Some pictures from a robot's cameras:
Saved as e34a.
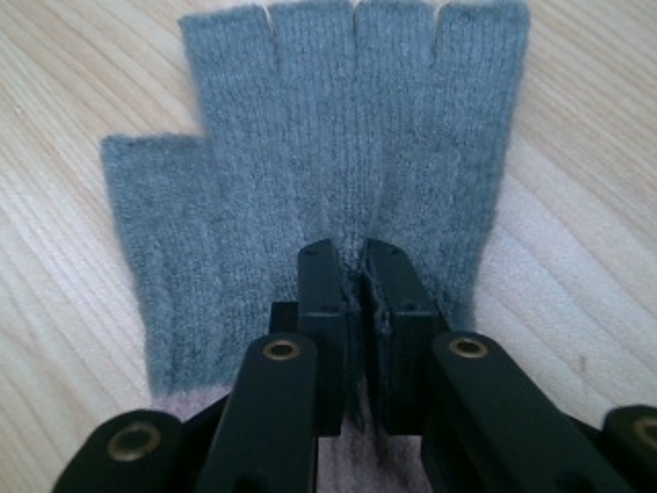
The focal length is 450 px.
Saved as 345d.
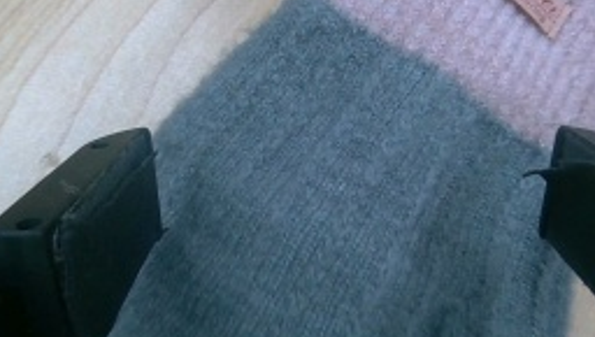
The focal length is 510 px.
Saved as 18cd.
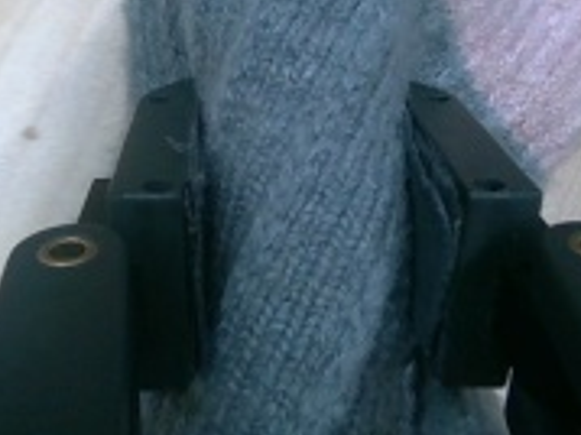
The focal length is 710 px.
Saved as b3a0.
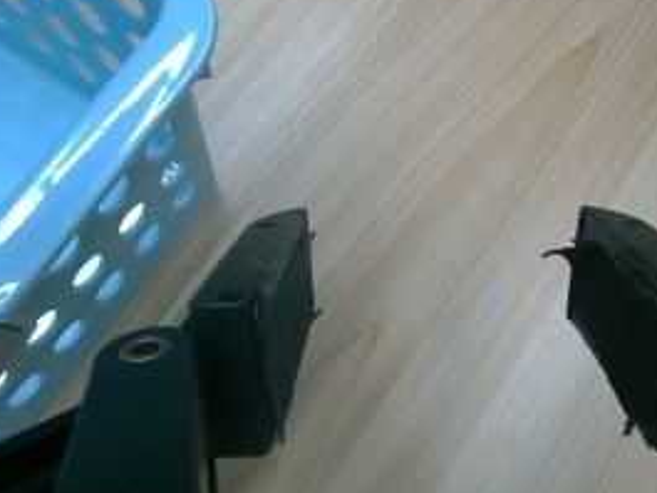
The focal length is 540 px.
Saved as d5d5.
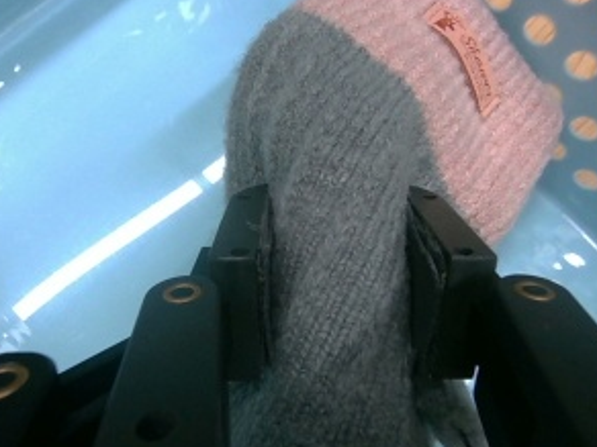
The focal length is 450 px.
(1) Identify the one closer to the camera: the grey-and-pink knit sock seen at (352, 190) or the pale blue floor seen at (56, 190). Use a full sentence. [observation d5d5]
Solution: Between the grey-and-pink knit sock seen at (352, 190) and the pale blue floor seen at (56, 190), the one more in the foreground is the grey-and-pink knit sock.
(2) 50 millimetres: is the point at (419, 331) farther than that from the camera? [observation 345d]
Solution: Yes.
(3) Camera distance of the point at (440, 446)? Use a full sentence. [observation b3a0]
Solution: The distance from the camera to the point at (440, 446) comes out to 155 millimetres.
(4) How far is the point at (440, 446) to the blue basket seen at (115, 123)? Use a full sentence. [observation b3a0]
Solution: The vector from the point at (440, 446) to the blue basket seen at (115, 123) has a length of 122 millimetres.
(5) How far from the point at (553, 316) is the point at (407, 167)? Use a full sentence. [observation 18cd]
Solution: The distance from the point at (407, 167) to the point at (553, 316) is 28 millimetres.
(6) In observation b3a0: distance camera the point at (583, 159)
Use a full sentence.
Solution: The point at (583, 159) is at a depth of 185 millimetres.
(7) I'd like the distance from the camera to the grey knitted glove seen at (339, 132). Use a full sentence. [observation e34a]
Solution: From the look of it, the grey knitted glove seen at (339, 132) is 108 millimetres from the camera.
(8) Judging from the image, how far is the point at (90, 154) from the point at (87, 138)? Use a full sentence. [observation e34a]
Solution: The point at (90, 154) and the point at (87, 138) sit about 6 millimetres from each other.
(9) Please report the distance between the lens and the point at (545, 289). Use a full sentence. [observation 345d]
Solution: From where the picture was taken, the point at (545, 289) is about 122 millimetres away.
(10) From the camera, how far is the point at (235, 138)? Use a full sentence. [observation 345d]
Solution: Seen from the camera, the point at (235, 138) lies at a depth of 128 millimetres.
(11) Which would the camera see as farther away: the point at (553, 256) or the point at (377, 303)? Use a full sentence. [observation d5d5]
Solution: Comparing the point at (377, 303) and the point at (553, 256), the more distant object is the point at (553, 256).
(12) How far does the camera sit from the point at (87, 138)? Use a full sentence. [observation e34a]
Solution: The distance between the lens and the point at (87, 138) is 129 millimetres.
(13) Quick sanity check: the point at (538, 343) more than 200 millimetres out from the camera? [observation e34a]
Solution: No.
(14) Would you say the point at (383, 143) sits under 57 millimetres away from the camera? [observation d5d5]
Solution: No.
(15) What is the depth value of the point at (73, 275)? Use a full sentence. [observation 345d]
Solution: From where the picture was taken, the point at (73, 275) is about 69 millimetres away.
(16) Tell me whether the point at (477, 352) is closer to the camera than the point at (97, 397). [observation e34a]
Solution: Yes.
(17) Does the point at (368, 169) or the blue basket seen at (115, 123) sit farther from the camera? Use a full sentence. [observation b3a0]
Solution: Between the point at (368, 169) and the blue basket seen at (115, 123), the greater distance from the camera belongs to the point at (368, 169).
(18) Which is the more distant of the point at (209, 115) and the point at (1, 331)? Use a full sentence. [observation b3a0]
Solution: Given the point at (209, 115) and the point at (1, 331), the farther one from the lens is the point at (209, 115).
